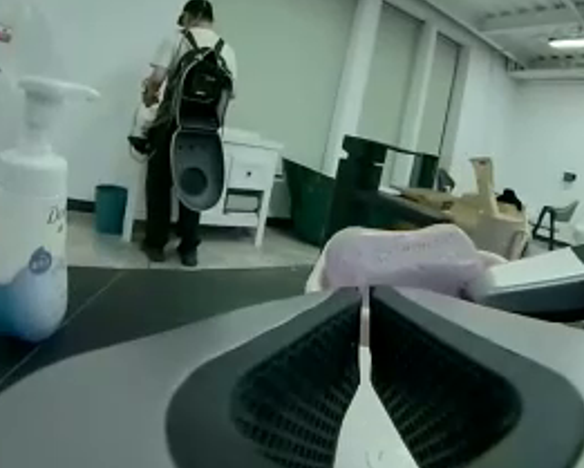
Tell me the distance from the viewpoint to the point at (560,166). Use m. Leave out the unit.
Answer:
3.8
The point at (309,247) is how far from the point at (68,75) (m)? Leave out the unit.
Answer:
2.2
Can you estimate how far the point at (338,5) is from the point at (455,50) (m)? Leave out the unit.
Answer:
1.9
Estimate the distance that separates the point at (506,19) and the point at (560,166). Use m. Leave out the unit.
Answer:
2.3
